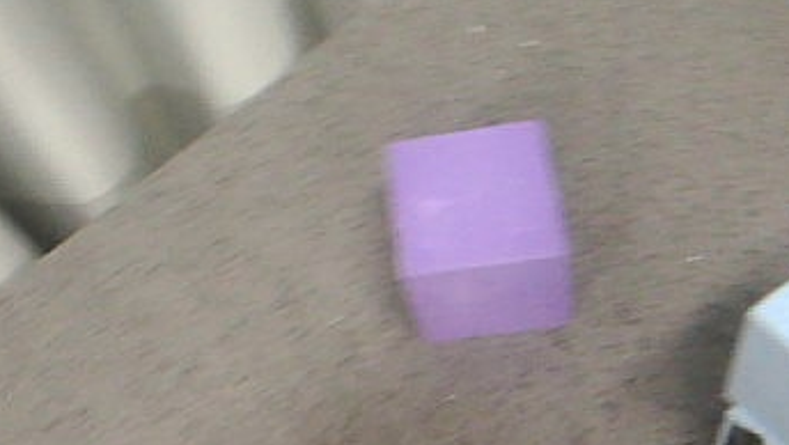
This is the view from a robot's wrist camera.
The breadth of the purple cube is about 6 cm.
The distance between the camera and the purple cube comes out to 39 cm.
